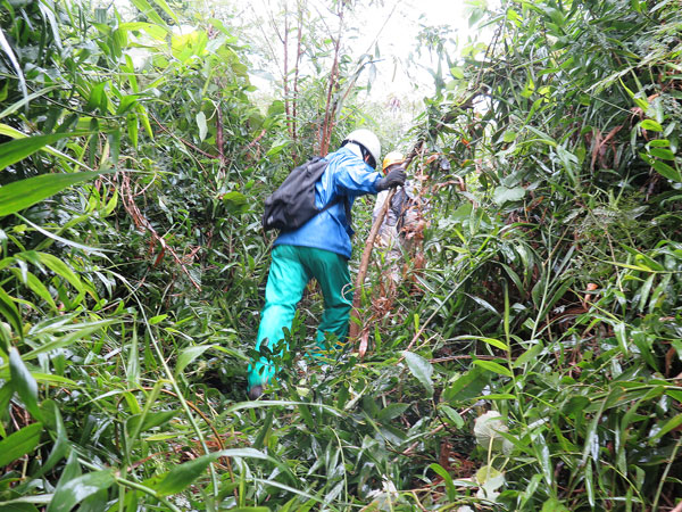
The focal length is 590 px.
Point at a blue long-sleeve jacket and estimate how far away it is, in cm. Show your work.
Location: (334, 216)
Edge pixels: (312, 246), (359, 157)
Apparent size = √((359 − 312)² + (246 − 157)²) = 101 px
Real size ≈ 54.5 cm
Distance = focal length × real size / apparent size = 590 × 54.5 / 101 = 318.4 cm
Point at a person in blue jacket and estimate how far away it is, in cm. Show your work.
Location: (319, 252)
Edge pixels: (256, 397), (372, 133)
Apparent size = √((372 − 256)² + (397 − 133)²) = 288 px
Real size ≈ 155.4 cm
Distance = focal length × real size / apparent size = 590 × 155.4 / 288 = 318.4 cm
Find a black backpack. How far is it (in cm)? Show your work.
Location: (297, 198)
Edge pixels: (266, 230), (327, 162)
Apparent size = √((327 − 266)² + (230 − 162)²) = 91 px
Real size ≈ 49.1 cm
Distance = focal length × real size / apparent size = 590 × 49.1 / 91 = 318.3 cm
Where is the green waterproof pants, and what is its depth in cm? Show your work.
Location: (292, 291)
Edge pixels: (249, 388), (330, 252)
Apparent size = √((330 − 249)² + (388 − 252)²) = 158 px
Real size ≈ 85.3 cm
Distance = focal length × real size / apparent size = 590 × 85.3 / 158 = 318.5 cm
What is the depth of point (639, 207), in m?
1.702
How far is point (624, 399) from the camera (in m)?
1.431
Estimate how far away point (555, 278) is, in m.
1.780
